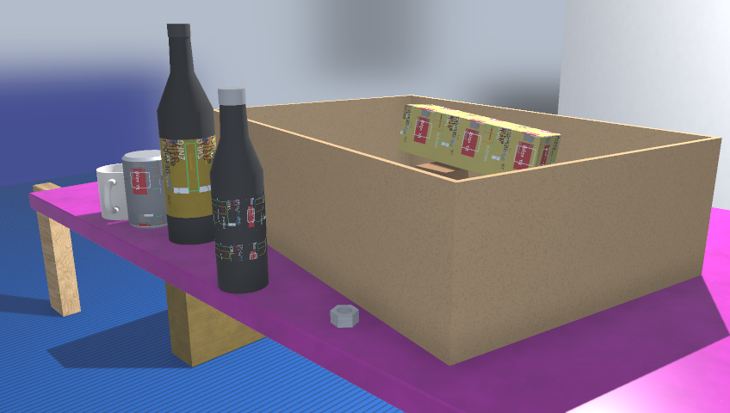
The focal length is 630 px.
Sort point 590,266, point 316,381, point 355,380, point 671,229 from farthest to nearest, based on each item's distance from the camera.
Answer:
point 316,381 → point 671,229 → point 590,266 → point 355,380

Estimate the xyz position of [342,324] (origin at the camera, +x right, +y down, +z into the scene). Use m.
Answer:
(-0.023, 0.120, 0.642)

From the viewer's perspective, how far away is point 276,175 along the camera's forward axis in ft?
2.721

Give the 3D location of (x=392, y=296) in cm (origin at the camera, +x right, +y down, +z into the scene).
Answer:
(2.7, 9.0, 63.4)

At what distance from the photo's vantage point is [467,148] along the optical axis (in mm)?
832

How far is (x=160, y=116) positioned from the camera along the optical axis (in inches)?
33.64

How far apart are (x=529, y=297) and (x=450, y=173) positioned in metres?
0.426

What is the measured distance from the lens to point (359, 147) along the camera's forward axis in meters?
1.172

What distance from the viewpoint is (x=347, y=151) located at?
665mm

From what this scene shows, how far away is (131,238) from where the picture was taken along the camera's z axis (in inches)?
36.25

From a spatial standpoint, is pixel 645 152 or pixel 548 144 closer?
pixel 645 152

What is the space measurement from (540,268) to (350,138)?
61.3 centimetres

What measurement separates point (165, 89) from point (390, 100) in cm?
45.9

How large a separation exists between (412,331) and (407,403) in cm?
8.3

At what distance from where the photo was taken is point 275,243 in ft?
2.849

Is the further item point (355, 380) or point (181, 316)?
point (181, 316)

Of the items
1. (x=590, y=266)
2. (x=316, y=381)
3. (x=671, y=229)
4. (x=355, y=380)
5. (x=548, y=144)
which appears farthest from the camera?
(x=316, y=381)

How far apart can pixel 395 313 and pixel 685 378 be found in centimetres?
26.5

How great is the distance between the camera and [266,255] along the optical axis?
0.742m

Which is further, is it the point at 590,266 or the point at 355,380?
the point at 590,266

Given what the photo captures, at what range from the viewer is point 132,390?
2.049m

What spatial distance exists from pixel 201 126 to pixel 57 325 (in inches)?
78.94

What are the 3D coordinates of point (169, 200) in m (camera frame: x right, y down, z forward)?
(-0.274, -0.008, 0.885)
